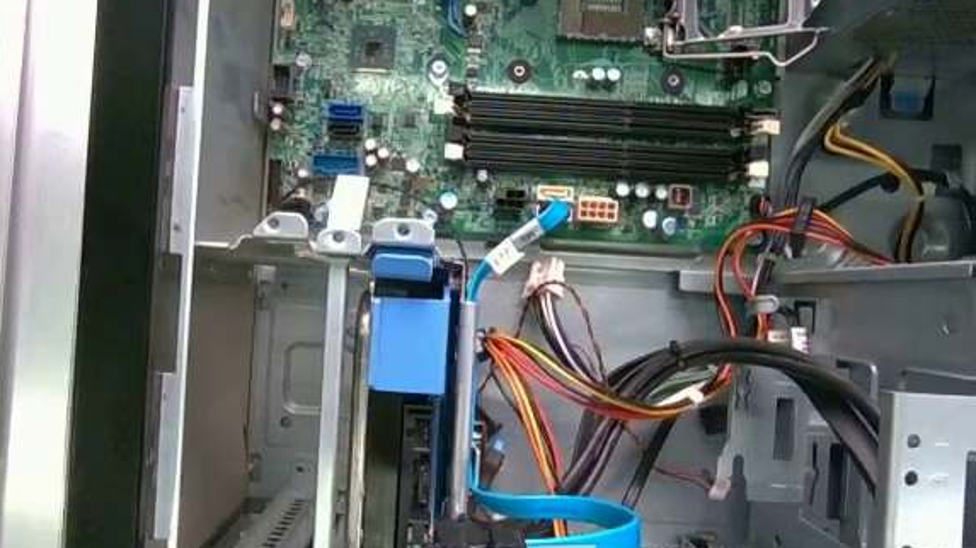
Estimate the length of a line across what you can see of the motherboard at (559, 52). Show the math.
True size ≈ 24.5 cm
Edges: (277, 33), (773, 67)
Size in pixels = √((773 - 277)² + (67 - 33)²) = 497 px
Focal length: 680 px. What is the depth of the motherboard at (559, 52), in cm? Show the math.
Depth = focal length · true size / size in pixels = 680 · 24.5 / 497 = 33.5 cm
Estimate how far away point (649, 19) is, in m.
0.330
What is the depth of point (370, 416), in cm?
19.4
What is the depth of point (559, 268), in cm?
33.3
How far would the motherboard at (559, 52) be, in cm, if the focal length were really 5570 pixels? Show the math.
Depth = focal length · true size / size in pixels = 5570 · 24.5 / 497 = 274.6 cm
